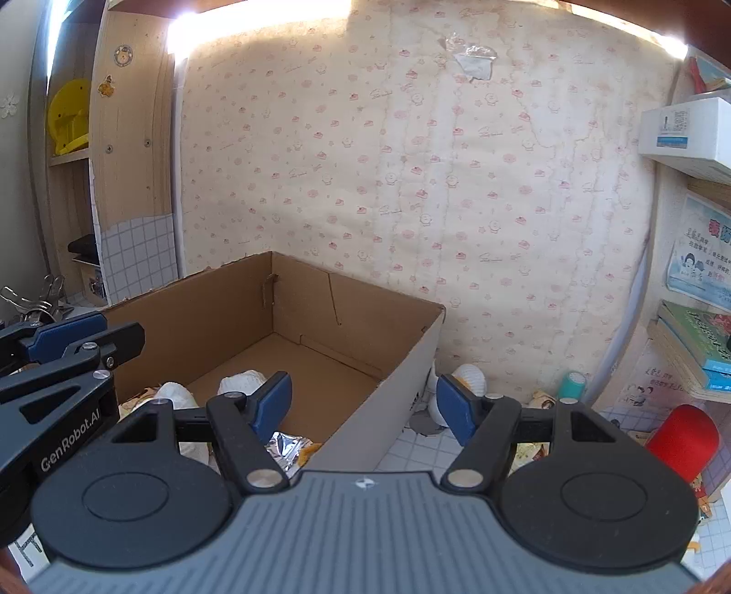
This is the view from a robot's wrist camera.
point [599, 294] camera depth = 28.6 cm
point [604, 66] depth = 19.6 cm
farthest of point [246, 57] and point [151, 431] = Point [246, 57]
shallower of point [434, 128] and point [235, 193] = Point [434, 128]
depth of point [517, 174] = 27.4 cm
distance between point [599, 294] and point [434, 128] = 22.8 cm
